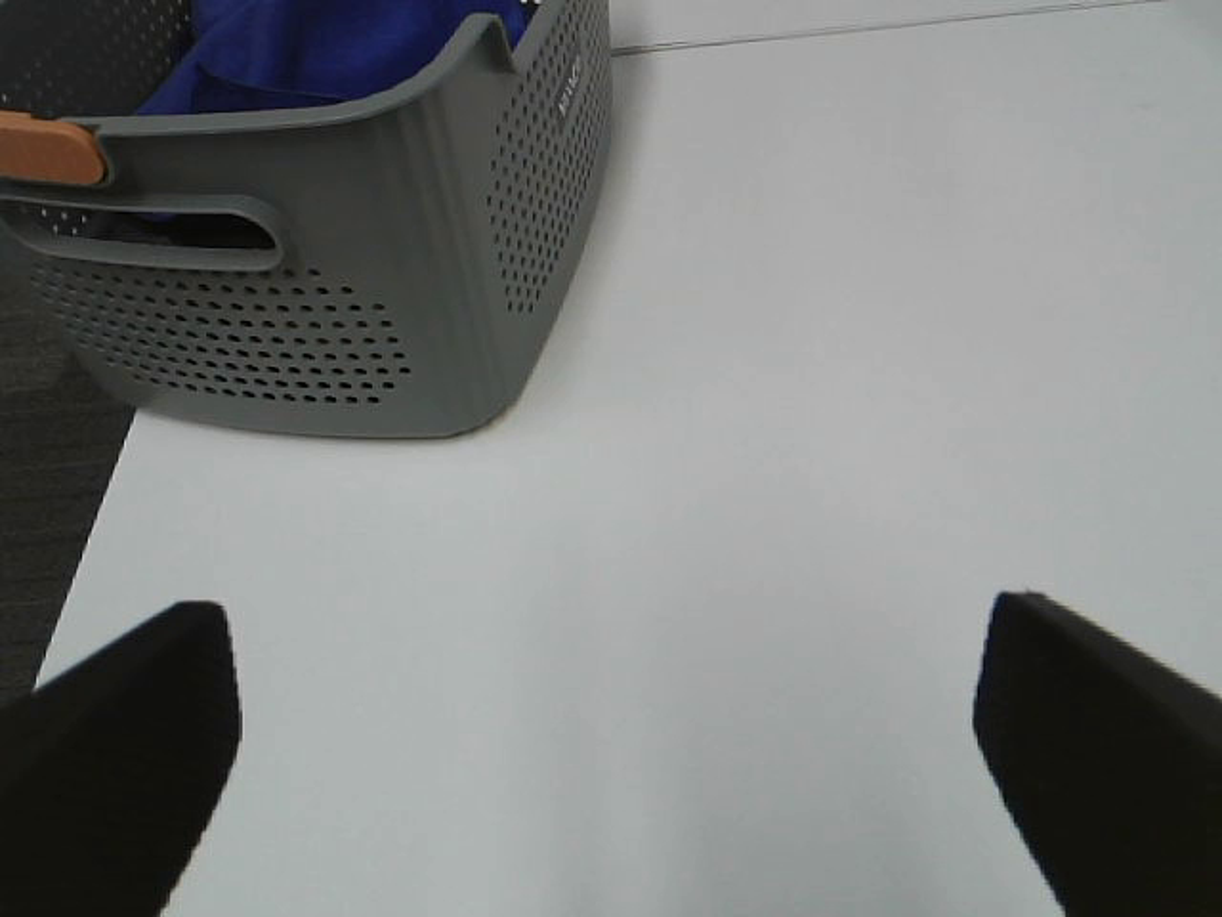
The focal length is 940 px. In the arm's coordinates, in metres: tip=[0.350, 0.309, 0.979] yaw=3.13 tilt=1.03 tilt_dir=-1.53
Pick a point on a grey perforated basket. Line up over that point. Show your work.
Grey perforated basket: pixel (384, 287)
Spot straight below the gripper: below the picture
Offset right in the picture ≈ -0.098 m
Offset up in the picture ≈ 0.223 m
Picture right, in the arm's axes = (cos(yaw), sin(yaw)) = (cos(3.13), sin(3.13)) = (-1.000, 0.012)
Picture up, in the arm's axes = (-sin(yaw), cos(yaw)) = (-0.012, -1.000)
Move = offset right × picture right + offset up × picture up = -0.098 × (-1.000, 0.012) + 0.223 × (-0.012, -1.000) = (0.095, -0.224) m
Goal = tip + move = (0.350, 0.309) + (0.095, -0.224) = (0.445, 0.085) m
Distance to move = √(0.095² + (-0.224)²) = 0.243 m
Lined up already (within 0.02 m)? 0.243 ≥ 0.02, so no
